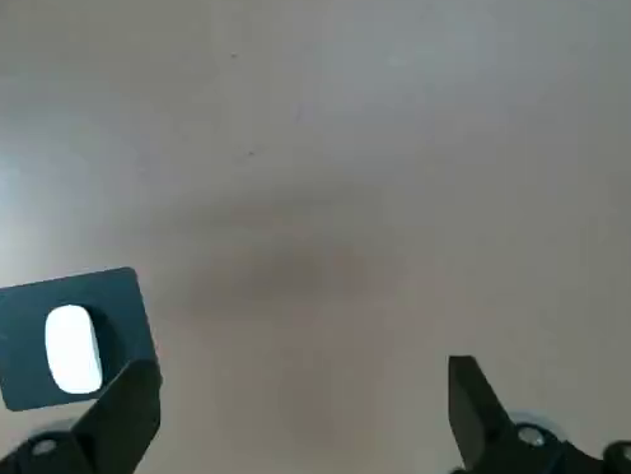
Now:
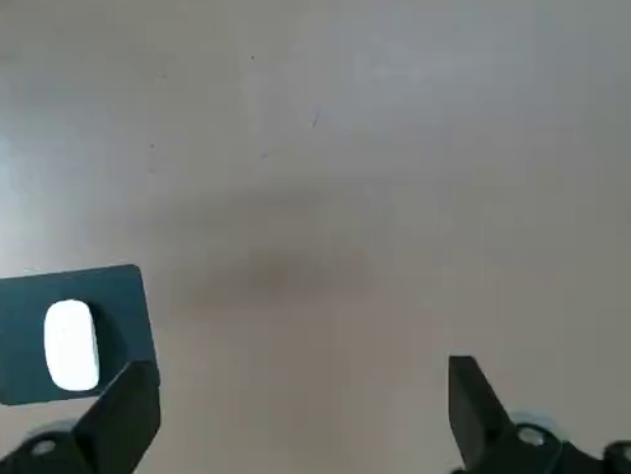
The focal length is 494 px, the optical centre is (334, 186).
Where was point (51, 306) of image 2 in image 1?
[51, 312]
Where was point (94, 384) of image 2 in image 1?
[98, 386]
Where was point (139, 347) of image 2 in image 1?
[139, 347]
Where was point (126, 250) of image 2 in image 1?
[120, 254]
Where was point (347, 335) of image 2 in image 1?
[342, 326]
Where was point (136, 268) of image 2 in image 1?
[132, 270]
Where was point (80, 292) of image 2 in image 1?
[78, 297]
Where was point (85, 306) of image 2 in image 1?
[84, 310]
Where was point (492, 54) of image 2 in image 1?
[471, 40]
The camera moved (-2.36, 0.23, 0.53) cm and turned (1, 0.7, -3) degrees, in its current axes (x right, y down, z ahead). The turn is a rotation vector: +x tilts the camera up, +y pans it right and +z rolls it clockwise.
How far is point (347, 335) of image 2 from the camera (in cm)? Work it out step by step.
In image 1: (342, 326)
Lens distortion: small
With the camera's turn undone = (342, 326) rotated by (-1, -0.7, 3) degrees = (328, 335)
Disparity in x = 328 - 347 = -19 px
Pixels from centre = 328 - 334 = -6 px
Depth = (focal length * move right - pixels from centre * move ahead) / disparity = (494 * (-2.36) - (-6) * 0.53) / (-19) = (-1165.84 - (-3.18)) / (-19) = -1162.66 / (-19) = 61.2 cm
